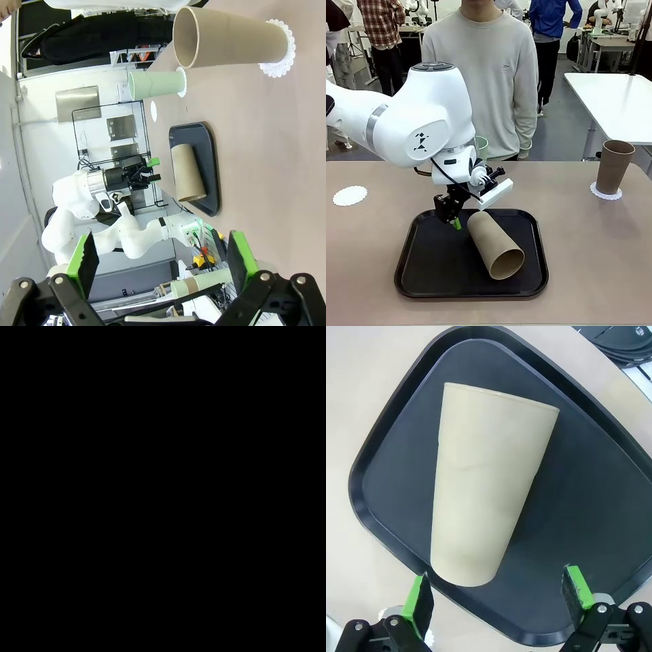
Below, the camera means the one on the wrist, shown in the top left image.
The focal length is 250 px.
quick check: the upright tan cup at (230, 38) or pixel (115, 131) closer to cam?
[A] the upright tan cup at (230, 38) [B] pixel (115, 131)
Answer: [A]
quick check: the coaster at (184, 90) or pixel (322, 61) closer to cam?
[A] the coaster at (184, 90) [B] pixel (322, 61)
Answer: [B]
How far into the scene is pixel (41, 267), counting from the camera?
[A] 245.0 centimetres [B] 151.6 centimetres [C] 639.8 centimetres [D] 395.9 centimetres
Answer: [D]
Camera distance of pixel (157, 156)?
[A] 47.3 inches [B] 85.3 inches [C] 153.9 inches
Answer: [A]
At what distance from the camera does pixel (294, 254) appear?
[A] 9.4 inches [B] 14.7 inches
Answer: [B]
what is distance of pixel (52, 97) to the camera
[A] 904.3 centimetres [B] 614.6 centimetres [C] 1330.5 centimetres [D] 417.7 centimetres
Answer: [D]
